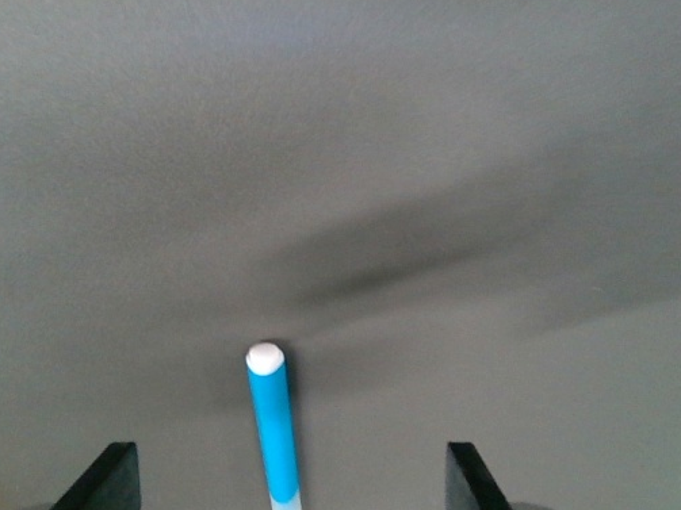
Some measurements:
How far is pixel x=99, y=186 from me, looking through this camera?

171 millimeters

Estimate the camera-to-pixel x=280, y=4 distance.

146 millimeters

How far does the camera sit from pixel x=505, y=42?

154 millimeters

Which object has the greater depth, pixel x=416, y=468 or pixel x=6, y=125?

Pixel x=416, y=468

